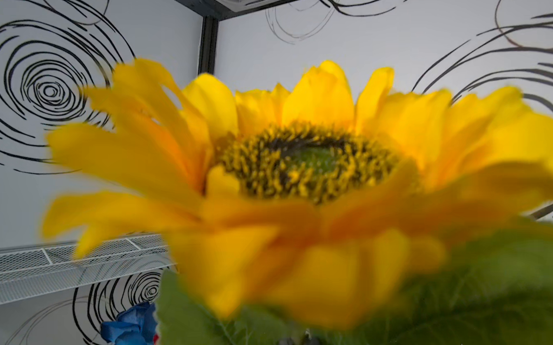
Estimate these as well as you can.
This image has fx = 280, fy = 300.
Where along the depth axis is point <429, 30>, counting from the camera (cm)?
Maybe 42.9 cm.
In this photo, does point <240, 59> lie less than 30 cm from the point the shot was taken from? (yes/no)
No
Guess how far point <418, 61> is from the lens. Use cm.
It's about 43.8 cm away.
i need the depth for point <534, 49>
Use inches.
13.6 in from the camera.
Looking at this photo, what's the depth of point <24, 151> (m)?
Estimated at 0.548 m.
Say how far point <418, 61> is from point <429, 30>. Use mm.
Looks like 44 mm.
